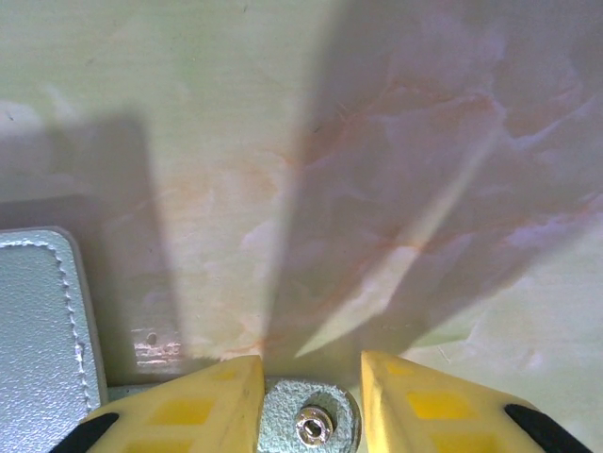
Robot, how far are your fingertips from the grey-blue card holder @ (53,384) in centimetres? Return JSON.
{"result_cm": 6}

